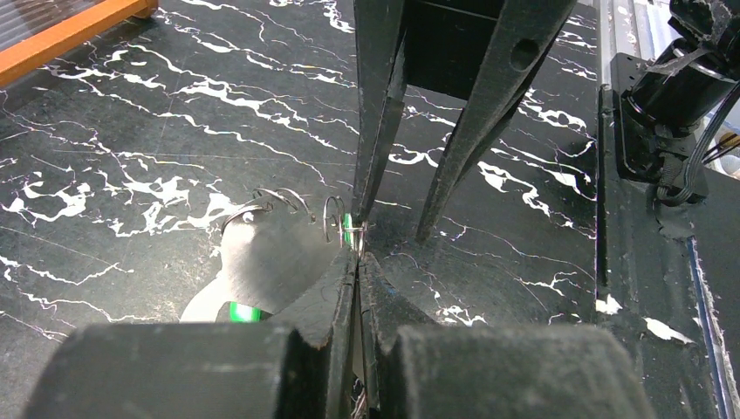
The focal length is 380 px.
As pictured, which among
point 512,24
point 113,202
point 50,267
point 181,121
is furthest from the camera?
point 181,121

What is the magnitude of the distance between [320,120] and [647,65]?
0.37 meters

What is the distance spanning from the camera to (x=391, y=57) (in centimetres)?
13.2

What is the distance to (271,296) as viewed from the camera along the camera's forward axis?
0.18m

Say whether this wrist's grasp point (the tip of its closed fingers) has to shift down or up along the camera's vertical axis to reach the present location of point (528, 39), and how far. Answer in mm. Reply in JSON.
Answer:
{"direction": "up", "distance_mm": 73}

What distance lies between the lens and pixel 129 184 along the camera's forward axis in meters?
0.23

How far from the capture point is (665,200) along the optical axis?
11.56 inches

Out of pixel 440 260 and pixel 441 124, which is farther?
pixel 441 124

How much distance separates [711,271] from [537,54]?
0.25m

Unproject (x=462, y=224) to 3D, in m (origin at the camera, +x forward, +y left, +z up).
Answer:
(0.254, -0.067, -0.008)

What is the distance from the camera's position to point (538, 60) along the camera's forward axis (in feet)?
0.41

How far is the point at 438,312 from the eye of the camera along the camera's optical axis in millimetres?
215

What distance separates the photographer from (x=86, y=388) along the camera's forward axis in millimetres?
30

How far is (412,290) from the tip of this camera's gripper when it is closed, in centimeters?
8.3

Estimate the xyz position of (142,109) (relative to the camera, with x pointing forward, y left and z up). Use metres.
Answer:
(0.273, 0.161, 0.076)

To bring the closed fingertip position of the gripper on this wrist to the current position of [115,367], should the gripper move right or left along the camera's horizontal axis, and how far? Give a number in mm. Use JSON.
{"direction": "left", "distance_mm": 18}

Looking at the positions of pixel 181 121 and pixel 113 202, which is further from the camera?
pixel 181 121

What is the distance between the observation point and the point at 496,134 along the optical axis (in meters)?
0.17

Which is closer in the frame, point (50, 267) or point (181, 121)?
point (50, 267)

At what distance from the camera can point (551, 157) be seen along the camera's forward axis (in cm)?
30.8

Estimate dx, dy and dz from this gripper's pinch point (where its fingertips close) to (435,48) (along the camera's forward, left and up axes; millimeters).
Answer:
(6, -32, 86)

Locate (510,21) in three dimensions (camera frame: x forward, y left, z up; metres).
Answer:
(0.116, -0.046, 0.060)

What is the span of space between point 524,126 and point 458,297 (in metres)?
0.18

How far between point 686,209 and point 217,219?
35.0 cm

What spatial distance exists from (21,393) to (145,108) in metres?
0.19

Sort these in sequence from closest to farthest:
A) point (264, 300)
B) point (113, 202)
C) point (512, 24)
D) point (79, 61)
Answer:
1. point (512, 24)
2. point (264, 300)
3. point (113, 202)
4. point (79, 61)

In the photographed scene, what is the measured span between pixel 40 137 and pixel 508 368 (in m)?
0.32
